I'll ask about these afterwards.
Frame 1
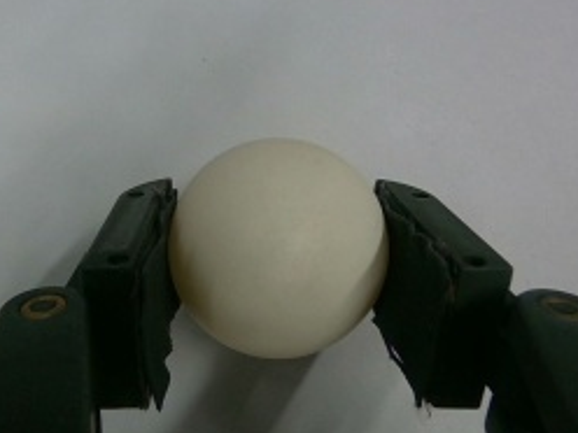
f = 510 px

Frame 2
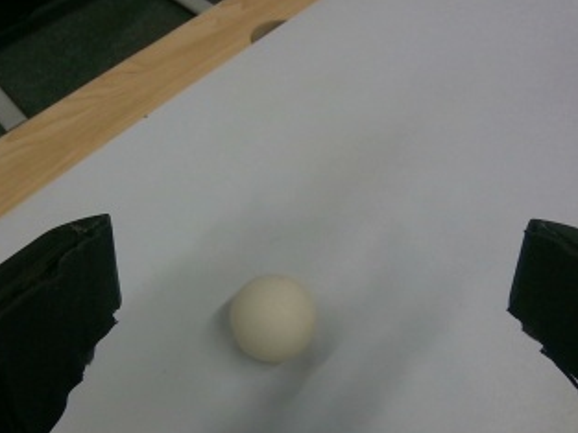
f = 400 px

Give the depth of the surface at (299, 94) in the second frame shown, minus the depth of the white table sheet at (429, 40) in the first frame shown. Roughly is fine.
15 cm
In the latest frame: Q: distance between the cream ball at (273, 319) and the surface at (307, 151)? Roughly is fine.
13 cm
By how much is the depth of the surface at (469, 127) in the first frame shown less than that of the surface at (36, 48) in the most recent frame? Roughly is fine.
127 cm
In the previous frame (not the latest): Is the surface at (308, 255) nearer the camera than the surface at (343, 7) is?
yes
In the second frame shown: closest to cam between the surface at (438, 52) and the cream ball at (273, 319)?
the cream ball at (273, 319)
